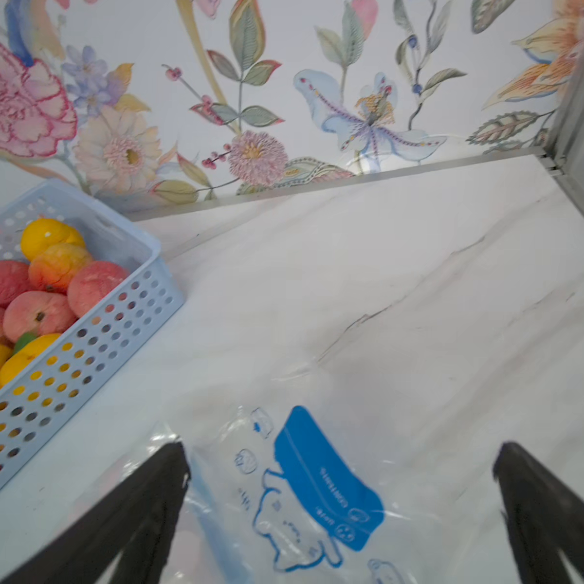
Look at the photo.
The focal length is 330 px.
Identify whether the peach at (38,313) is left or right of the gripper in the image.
Left.
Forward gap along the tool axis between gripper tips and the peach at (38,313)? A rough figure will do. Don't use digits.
Two hundred twenty-nine millimetres.
